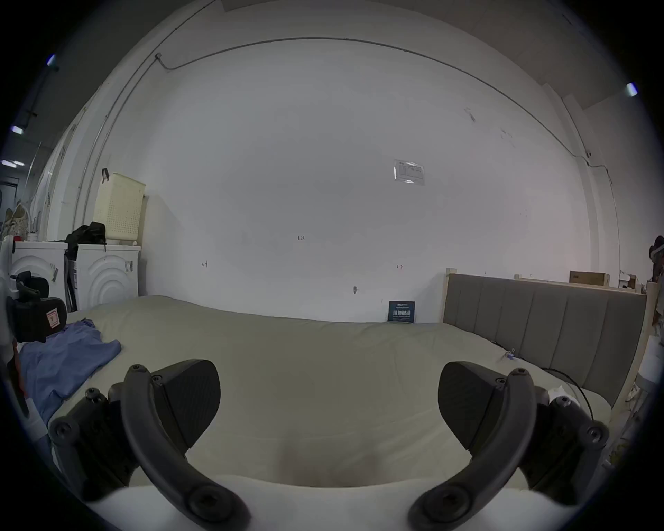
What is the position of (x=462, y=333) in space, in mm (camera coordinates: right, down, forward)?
(634, 328, 782)

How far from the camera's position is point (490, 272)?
1197 millimetres

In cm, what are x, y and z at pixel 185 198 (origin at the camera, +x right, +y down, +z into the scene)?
(-103.3, -47.5, 107.8)

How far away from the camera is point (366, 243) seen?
114.7 centimetres

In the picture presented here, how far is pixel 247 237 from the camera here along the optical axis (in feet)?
3.639

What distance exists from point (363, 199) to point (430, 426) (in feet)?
3.703

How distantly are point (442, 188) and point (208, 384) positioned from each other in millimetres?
1496

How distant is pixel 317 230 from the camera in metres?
1.131

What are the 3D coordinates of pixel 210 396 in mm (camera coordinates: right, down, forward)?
(-56, 61, 66)

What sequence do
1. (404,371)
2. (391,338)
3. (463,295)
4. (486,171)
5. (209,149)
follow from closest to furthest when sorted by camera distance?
(404,371) < (391,338) < (463,295) < (209,149) < (486,171)

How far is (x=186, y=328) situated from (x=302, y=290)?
25.94 inches

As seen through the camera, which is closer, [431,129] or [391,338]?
[391,338]

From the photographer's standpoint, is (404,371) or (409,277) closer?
(404,371)

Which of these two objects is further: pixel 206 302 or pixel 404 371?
pixel 206 302

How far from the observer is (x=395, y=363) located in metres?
0.583

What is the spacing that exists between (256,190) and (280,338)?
880 millimetres

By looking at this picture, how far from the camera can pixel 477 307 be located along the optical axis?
76.8 cm

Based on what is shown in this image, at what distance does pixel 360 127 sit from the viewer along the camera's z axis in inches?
44.25

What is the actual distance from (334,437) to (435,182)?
1.448 metres

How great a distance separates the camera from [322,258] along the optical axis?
3.728 feet

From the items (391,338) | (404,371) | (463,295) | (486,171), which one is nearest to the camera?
(404,371)

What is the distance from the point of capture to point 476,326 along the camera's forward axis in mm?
744

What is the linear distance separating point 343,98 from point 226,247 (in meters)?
1.349
